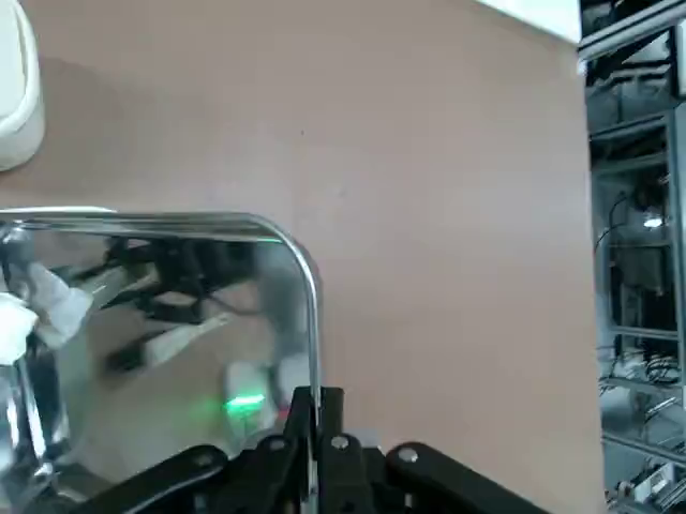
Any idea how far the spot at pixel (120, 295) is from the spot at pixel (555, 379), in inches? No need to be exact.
35 in

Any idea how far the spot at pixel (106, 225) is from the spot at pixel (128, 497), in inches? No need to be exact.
6 in

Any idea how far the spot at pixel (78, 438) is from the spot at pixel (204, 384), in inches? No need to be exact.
4 in

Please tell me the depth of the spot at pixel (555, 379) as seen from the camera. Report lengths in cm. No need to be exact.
86 cm

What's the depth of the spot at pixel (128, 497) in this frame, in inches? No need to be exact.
4 in

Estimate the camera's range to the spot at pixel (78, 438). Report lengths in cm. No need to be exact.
24 cm

